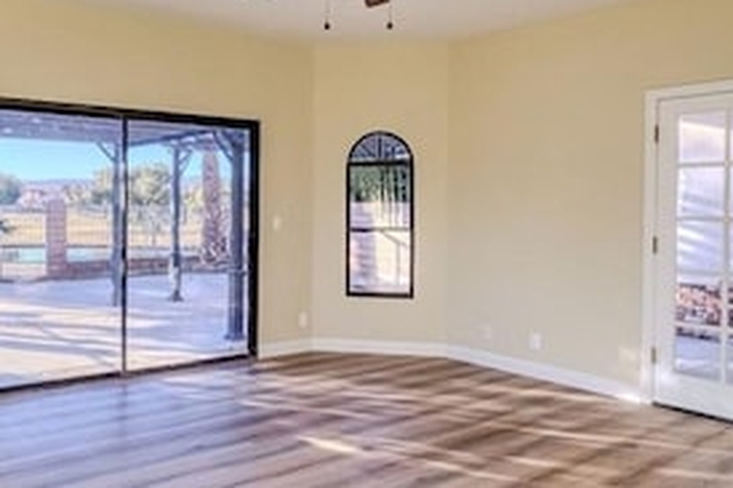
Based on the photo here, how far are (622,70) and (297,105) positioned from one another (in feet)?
8.61

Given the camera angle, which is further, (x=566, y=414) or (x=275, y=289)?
(x=275, y=289)

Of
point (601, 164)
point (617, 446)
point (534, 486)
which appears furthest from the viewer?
point (601, 164)

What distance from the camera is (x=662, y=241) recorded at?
5420 millimetres

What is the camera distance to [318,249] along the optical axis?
6.65m

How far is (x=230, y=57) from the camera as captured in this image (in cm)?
589

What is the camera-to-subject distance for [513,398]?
5431mm

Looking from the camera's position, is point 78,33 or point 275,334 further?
point 275,334

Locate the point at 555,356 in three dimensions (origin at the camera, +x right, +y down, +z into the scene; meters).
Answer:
(1.40, 0.87, 6.03)

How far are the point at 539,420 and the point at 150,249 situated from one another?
10.5ft

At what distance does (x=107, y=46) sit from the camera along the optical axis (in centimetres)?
502

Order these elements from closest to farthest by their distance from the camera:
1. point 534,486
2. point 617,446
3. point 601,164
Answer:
point 534,486 < point 617,446 < point 601,164

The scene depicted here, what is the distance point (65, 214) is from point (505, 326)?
3880mm

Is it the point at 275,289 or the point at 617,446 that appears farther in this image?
the point at 275,289

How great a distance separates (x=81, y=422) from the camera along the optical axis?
13.7ft

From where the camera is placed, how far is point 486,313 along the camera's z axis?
21.1 ft

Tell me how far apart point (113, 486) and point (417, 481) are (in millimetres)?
1526

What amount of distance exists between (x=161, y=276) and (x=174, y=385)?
3.64 ft

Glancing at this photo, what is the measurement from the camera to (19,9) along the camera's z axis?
14.7 ft

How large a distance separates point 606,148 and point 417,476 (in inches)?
122

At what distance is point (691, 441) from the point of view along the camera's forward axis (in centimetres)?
473

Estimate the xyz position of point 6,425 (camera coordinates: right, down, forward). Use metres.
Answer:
(-2.27, 1.15, 4.00)

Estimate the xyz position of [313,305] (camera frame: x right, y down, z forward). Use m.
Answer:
(-0.58, 0.58, 6.67)
